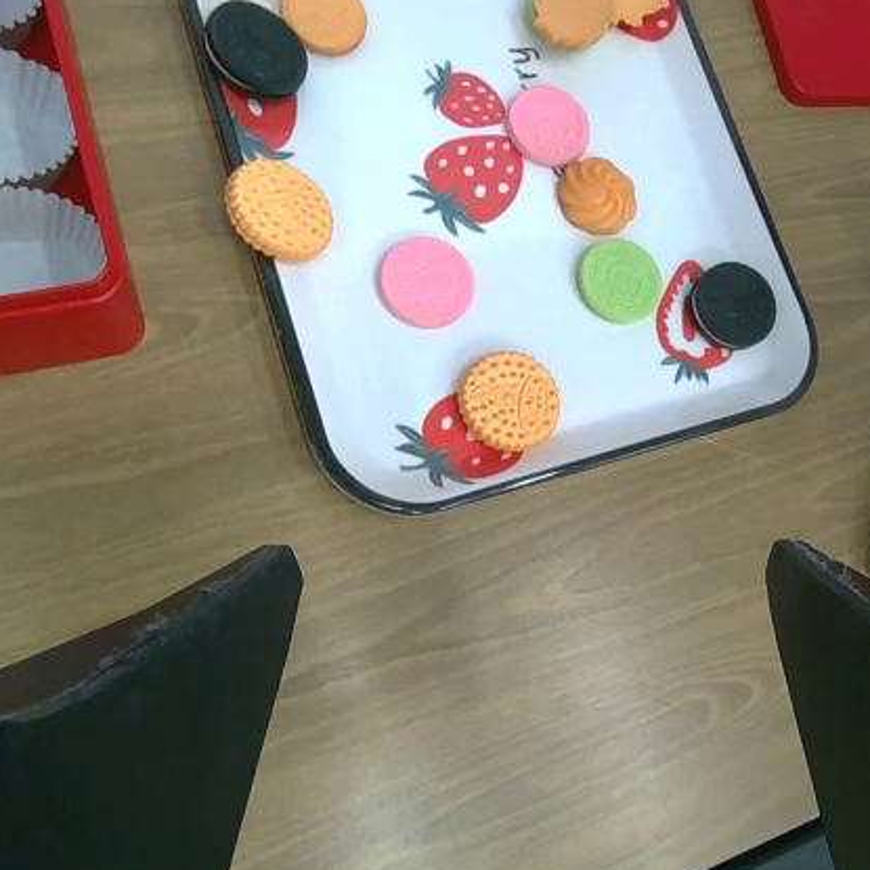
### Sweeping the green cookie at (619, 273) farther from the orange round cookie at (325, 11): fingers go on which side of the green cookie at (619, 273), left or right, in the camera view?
left

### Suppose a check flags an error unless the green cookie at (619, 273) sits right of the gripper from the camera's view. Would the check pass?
yes

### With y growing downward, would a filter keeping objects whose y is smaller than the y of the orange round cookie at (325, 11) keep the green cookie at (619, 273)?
no

